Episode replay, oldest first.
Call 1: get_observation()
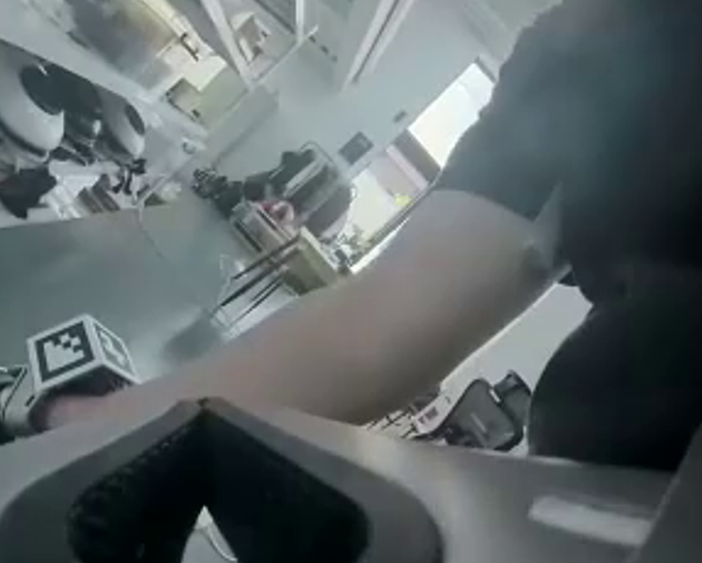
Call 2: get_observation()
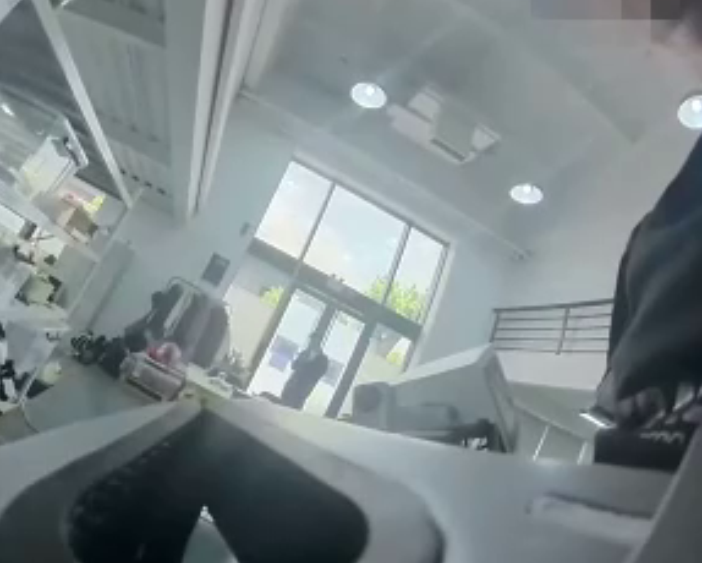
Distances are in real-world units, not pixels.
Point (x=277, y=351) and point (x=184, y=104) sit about 409.0 centimeters from each other.
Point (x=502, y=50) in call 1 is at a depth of 479.1 centimeters.
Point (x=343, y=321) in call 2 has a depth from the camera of 614.2 centimeters.
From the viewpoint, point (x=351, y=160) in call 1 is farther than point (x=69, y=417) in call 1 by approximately 470.3 centimeters.
